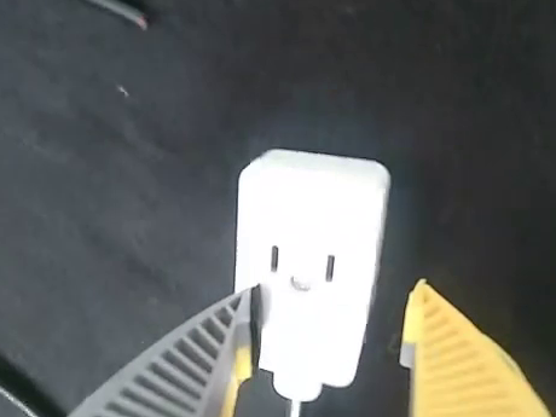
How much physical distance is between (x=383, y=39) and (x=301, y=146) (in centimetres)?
3.0

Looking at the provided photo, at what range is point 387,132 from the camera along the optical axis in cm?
12.8

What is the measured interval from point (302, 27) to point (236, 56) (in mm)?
16

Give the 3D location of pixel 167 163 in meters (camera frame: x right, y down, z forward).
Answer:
(-0.027, -0.011, 0.133)

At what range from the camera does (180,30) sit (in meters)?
0.124

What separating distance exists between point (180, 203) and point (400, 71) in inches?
2.38

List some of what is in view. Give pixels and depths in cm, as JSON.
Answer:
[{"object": "black cloth table", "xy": [540, 82], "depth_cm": 12.3}]

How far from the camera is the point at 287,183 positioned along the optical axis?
113 millimetres

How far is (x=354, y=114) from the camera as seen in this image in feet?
0.418

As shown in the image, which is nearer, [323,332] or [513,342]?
[323,332]

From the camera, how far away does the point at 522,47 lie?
121mm

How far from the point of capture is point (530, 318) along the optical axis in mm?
140

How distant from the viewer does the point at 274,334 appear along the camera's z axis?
0.404 feet

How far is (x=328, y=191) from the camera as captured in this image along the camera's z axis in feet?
0.366

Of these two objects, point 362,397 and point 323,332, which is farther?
point 362,397

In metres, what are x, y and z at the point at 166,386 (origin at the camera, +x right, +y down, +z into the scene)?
(-0.019, 0.031, 0.095)

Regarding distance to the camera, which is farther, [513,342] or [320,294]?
[513,342]
